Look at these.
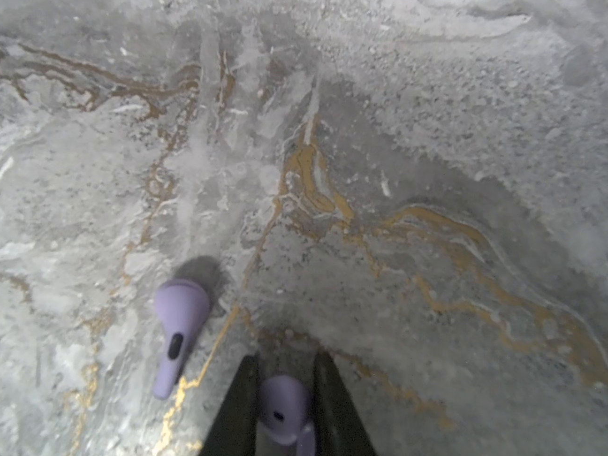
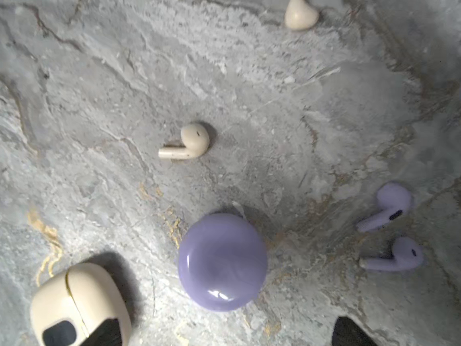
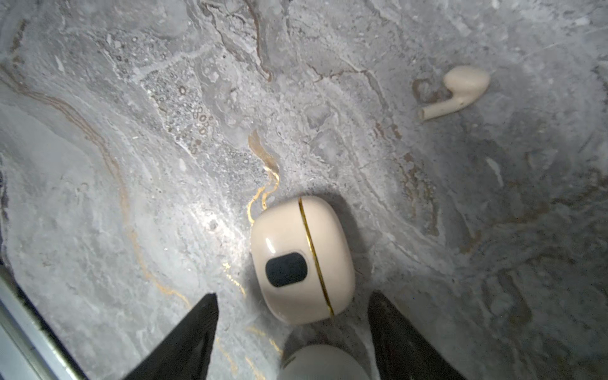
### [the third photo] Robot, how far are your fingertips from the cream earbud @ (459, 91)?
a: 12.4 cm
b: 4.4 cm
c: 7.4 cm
a

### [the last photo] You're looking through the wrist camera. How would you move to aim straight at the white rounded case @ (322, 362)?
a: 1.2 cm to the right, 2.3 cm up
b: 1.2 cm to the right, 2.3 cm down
b

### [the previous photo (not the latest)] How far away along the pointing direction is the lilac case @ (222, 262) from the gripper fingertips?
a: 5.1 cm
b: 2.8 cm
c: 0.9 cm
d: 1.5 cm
a

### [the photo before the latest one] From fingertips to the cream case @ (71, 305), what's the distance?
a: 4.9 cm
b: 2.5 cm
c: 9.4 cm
c

